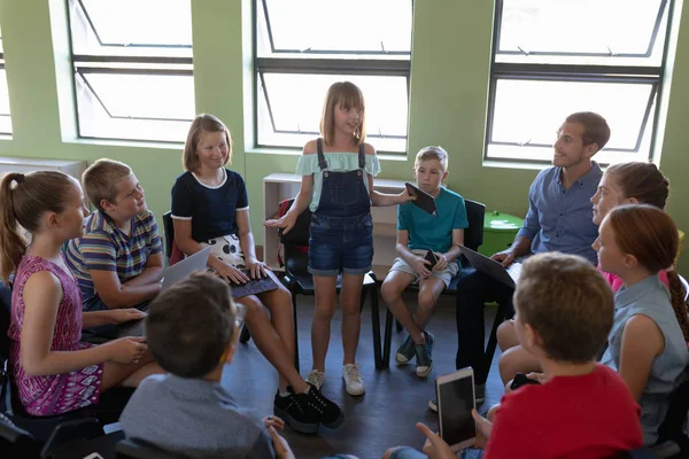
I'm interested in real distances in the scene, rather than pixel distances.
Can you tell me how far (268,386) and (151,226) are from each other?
37.6 inches

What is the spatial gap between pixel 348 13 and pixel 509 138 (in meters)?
1.55

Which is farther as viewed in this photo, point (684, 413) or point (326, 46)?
point (326, 46)

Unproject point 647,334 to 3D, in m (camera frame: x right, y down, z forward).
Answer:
(0.74, 0.26, 1.33)

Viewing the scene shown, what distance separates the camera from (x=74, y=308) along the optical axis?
157 centimetres

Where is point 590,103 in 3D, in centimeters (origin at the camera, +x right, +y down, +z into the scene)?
(179, -92, 397)

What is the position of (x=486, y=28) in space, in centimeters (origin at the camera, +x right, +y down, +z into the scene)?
(94, -133, 359)

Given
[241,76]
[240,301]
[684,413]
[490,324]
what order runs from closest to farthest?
[684,413] → [240,301] → [490,324] → [241,76]

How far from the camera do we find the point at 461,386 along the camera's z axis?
1647mm

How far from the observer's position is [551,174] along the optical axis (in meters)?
2.56

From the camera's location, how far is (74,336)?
159 centimetres

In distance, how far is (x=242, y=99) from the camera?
402 centimetres

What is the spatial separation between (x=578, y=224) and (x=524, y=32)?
2.05 m

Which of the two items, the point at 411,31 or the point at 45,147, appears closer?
the point at 411,31

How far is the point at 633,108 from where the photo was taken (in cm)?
392

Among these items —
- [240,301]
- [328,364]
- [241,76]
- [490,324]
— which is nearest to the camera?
[240,301]

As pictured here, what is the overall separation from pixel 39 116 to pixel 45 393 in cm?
358

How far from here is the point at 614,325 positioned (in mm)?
1430

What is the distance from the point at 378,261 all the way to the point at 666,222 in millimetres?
2773

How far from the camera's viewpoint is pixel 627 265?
1456mm

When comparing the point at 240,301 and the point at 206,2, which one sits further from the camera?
the point at 206,2

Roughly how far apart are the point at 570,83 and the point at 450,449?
325cm

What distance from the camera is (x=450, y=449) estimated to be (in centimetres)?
147
